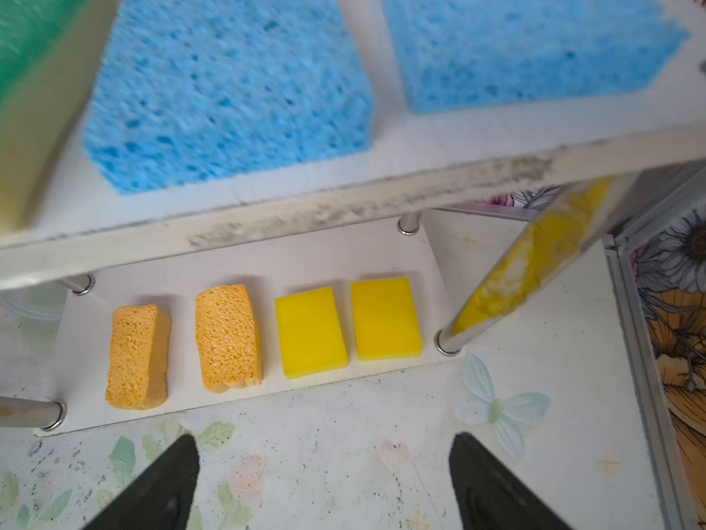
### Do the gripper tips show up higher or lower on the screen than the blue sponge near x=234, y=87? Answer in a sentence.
In the frame, the gripper tips appear lower than the blue sponge near x=234, y=87.

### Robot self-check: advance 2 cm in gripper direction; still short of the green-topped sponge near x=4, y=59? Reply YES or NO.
YES

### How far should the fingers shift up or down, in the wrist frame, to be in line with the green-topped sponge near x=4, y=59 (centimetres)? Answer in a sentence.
Jog 10 cm up.

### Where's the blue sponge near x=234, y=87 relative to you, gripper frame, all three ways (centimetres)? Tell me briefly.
2 cm left, 10 cm up and 4 cm forward, gripper frame.

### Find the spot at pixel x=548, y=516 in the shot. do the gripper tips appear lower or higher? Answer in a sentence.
The gripper tips are higher in the shot.

